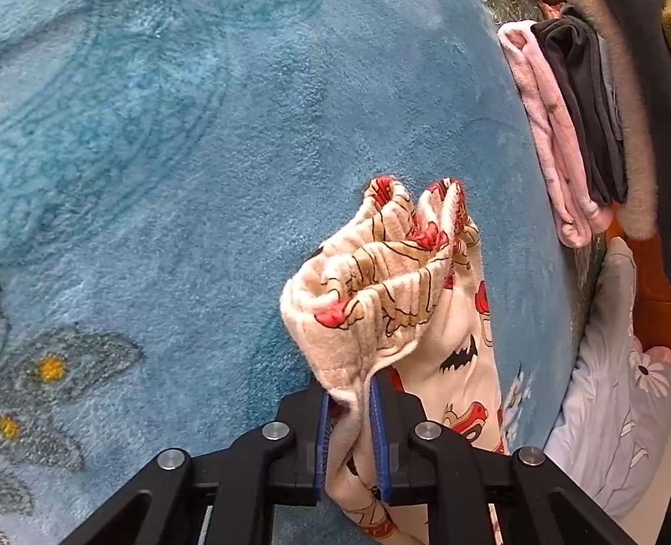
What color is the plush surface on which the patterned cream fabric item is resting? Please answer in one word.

Blue

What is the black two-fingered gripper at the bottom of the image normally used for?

It is normally used for grasping and holding objects.

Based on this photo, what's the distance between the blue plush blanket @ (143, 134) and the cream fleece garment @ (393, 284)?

9.9 cm

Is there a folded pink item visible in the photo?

Yes, there is.

